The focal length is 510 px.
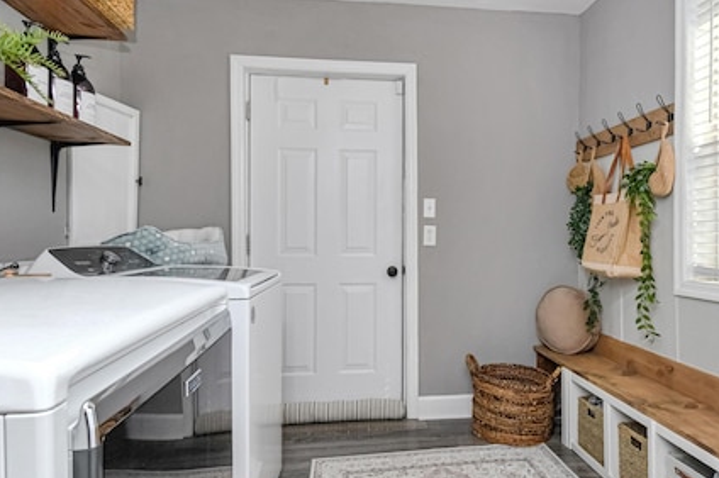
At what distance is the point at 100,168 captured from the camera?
2572mm

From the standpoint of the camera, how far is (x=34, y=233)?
6.94 feet

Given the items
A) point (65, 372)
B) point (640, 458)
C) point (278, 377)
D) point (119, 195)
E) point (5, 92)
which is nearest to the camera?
point (65, 372)

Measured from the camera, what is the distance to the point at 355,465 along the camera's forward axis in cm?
239

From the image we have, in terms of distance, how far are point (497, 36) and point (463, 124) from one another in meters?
0.57

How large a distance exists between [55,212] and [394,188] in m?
1.64

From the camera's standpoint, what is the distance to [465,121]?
9.67ft

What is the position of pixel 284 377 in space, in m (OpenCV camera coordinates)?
(-0.41, 0.79, 2.97)

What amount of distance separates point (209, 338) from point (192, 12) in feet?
7.33

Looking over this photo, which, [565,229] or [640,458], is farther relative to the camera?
[565,229]

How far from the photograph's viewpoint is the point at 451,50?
2.93m

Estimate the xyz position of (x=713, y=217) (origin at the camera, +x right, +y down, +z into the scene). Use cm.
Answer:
(140, -8, 188)

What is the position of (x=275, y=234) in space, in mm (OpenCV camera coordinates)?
(-463, -25, 2977)

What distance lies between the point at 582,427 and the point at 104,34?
8.94 feet

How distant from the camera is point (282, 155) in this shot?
297 centimetres

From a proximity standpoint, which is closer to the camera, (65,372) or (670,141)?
(65,372)

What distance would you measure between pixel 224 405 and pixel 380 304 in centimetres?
166

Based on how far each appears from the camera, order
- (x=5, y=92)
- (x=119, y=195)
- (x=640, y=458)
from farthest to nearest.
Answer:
(x=119, y=195), (x=640, y=458), (x=5, y=92)

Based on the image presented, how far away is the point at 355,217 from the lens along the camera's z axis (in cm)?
299

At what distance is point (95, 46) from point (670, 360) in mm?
3041

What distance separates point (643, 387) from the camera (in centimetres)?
207

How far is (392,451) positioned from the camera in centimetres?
252
